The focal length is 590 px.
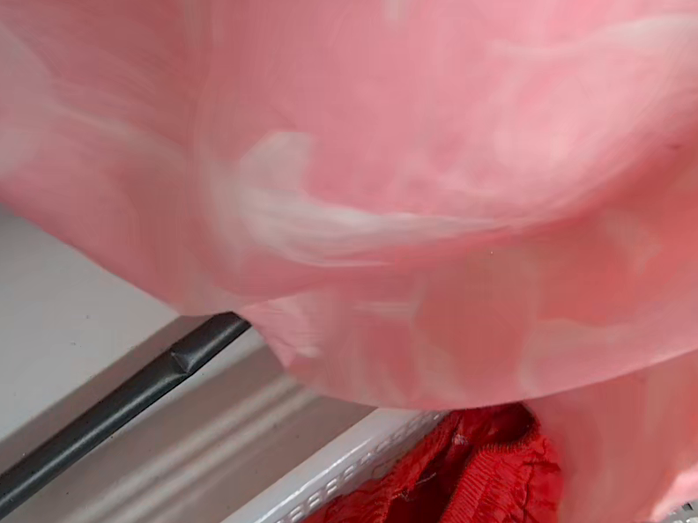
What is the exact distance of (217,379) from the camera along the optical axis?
0.416 meters

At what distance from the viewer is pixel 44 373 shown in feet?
1.337

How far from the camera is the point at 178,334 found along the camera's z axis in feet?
1.390

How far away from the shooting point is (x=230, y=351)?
0.422 meters
